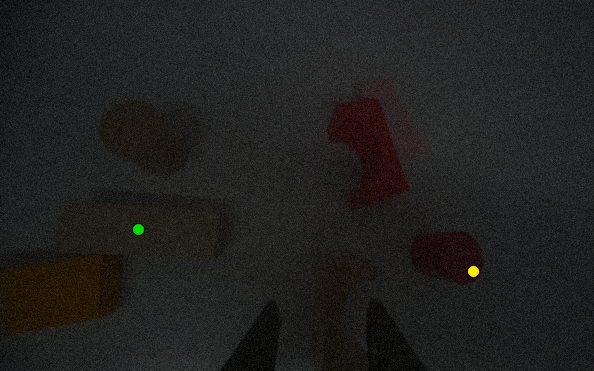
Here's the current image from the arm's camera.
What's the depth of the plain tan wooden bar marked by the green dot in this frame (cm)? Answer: 10.9
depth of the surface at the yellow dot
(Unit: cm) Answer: 12.2
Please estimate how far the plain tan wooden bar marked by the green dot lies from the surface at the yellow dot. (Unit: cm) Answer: 18.9
